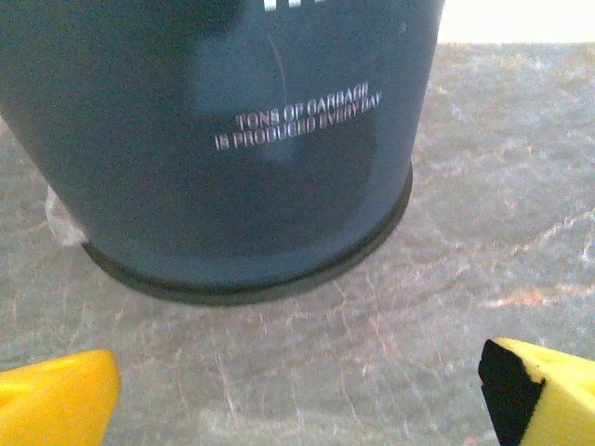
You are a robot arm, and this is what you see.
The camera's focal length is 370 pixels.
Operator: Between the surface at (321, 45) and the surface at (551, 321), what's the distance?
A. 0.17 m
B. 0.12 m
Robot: A
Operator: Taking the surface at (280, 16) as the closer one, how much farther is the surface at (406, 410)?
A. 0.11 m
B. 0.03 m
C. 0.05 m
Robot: C
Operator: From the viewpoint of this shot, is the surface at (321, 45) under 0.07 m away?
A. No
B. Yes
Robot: A
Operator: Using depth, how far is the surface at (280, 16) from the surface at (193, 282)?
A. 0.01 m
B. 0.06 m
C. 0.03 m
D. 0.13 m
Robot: D
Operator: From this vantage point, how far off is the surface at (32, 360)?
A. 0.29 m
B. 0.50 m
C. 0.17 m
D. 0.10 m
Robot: C
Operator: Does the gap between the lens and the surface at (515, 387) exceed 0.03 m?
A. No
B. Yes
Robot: B
